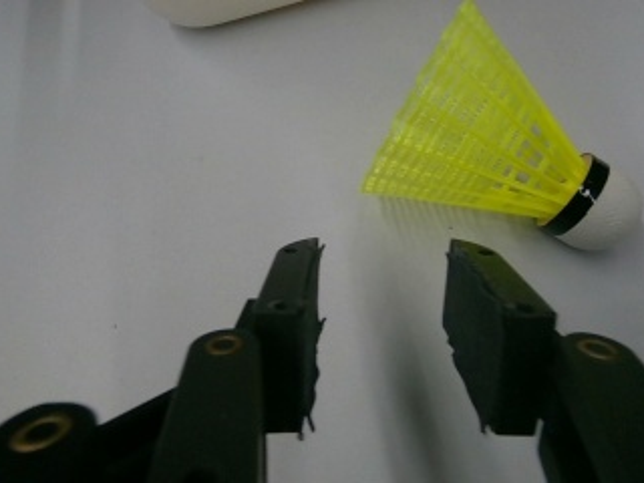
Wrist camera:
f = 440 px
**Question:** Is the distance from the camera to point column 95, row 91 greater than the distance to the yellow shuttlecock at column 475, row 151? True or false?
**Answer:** true

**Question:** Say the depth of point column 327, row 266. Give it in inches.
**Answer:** It's roughly 6.1 inches from the lens.

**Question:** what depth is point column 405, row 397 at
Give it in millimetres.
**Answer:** About 135 millimetres.

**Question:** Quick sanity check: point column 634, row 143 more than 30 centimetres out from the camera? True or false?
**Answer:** false

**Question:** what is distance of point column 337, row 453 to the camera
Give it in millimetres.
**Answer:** Somewhere near 132 millimetres.

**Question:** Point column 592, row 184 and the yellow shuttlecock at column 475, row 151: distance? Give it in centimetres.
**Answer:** roughly 3.5 centimetres

